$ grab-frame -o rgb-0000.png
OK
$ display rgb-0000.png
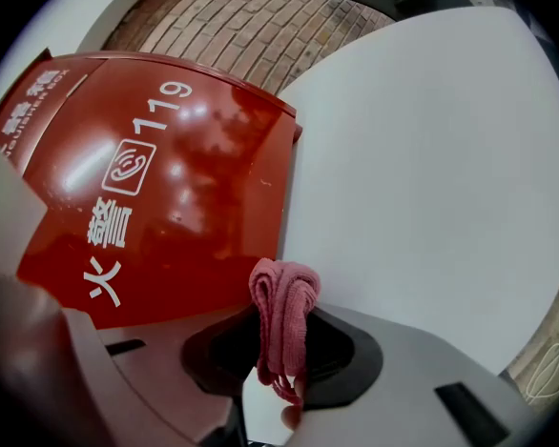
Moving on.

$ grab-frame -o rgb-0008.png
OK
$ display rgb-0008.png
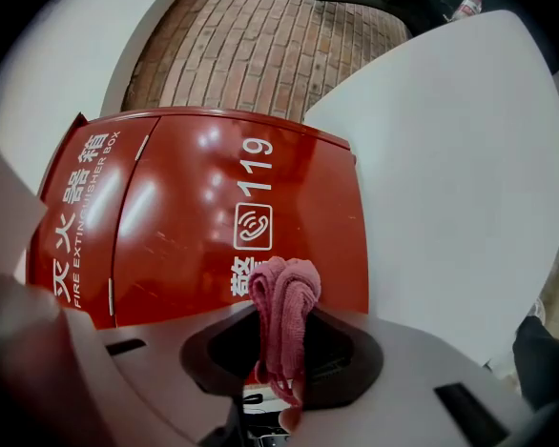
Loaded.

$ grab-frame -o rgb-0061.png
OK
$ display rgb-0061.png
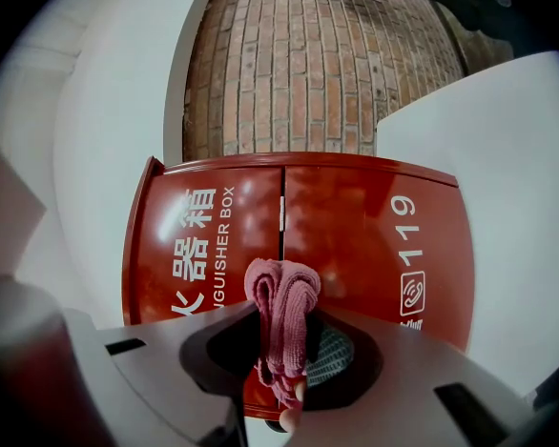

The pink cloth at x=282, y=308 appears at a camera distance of 7.7 centimetres.
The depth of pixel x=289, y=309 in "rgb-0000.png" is 8.1 centimetres.
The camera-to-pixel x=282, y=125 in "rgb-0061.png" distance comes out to 43.1 centimetres.
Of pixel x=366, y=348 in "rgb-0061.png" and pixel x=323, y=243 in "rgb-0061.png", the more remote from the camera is pixel x=323, y=243 in "rgb-0061.png".
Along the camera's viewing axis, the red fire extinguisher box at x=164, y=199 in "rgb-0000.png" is 9.5 centimetres out.
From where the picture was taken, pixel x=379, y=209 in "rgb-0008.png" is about 18.7 centimetres away.
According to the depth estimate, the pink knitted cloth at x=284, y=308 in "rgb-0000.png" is 8.2 centimetres from the camera.
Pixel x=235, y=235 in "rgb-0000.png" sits 12.1 centimetres from the camera.
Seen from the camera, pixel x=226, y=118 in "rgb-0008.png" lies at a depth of 16.2 centimetres.
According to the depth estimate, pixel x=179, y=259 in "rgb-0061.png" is 13.8 centimetres from the camera.
